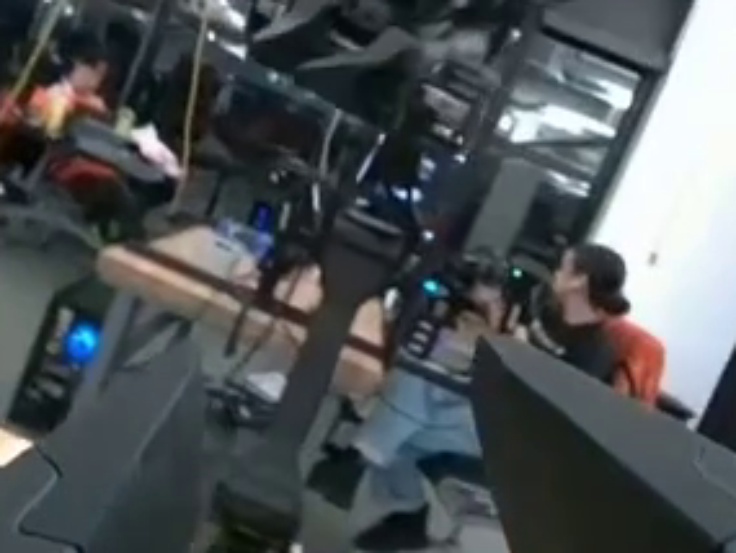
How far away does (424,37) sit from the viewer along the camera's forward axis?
529 millimetres

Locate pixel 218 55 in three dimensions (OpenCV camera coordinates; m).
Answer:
(-0.837, -1.224, 4.516)

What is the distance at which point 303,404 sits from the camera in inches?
32.05

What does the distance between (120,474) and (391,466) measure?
2.60 m

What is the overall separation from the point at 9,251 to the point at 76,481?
4444 millimetres

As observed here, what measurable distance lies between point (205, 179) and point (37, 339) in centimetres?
183.0

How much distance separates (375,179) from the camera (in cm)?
79.8

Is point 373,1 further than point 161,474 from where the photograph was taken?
Yes

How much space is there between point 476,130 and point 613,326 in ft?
6.81

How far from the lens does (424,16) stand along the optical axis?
52.8 centimetres

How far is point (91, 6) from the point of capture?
4373 mm

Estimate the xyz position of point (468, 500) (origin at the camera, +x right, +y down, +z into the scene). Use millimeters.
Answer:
(280, 647, 2527)

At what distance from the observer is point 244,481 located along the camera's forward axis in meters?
0.79

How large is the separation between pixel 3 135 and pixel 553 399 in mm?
4493

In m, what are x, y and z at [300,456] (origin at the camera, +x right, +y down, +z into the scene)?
(-0.073, 0.185, 0.873)

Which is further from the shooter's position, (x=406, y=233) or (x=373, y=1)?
(x=406, y=233)

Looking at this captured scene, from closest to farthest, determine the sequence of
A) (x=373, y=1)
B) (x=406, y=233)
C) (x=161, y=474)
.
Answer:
1. (x=161, y=474)
2. (x=373, y=1)
3. (x=406, y=233)

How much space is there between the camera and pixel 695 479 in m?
0.07

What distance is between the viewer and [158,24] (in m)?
4.46

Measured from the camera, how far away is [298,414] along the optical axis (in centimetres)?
81.3

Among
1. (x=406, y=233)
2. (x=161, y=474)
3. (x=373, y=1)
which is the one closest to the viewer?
(x=161, y=474)

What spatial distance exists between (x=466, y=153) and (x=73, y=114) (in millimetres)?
3824
